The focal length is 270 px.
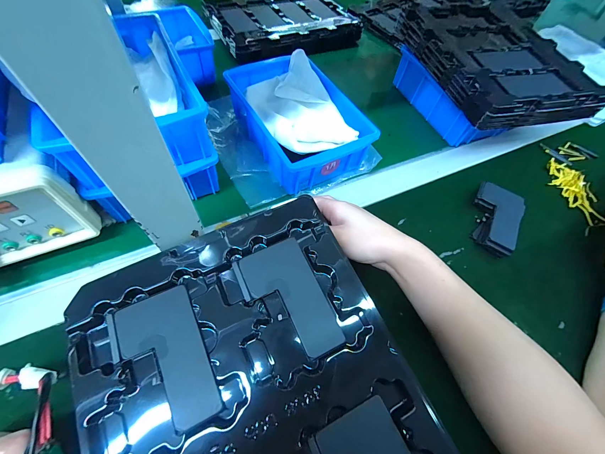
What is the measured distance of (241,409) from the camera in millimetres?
186

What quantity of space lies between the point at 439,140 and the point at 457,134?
3.9 cm

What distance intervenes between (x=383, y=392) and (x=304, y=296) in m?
0.09

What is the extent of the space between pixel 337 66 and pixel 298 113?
0.979 feet

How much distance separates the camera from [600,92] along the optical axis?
38.2cm

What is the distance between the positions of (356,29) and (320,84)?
0.27 m

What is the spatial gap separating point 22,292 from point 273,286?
0.839 ft

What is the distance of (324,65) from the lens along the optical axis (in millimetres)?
590

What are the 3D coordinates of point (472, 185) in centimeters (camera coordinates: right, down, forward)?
(25.0, -6.1, 39.8)

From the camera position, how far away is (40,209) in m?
0.24

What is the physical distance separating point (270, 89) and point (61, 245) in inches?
12.70

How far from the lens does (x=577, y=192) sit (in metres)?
0.40

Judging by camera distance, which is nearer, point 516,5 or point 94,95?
point 94,95

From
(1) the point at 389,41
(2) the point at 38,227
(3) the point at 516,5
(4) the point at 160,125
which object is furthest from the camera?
(3) the point at 516,5

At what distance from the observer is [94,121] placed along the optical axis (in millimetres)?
140

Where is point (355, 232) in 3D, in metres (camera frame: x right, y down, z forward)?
(0.053, 0.006, 0.267)

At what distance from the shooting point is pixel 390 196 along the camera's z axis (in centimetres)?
37.5

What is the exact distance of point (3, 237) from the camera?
9.75 inches

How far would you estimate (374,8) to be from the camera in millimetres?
627

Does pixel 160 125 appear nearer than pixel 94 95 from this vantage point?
No

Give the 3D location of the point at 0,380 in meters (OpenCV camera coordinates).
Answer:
(-0.248, 0.126, 0.222)

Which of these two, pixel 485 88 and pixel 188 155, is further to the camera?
pixel 485 88

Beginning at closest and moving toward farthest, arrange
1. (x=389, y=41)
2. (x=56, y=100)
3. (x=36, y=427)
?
(x=56, y=100) < (x=36, y=427) < (x=389, y=41)
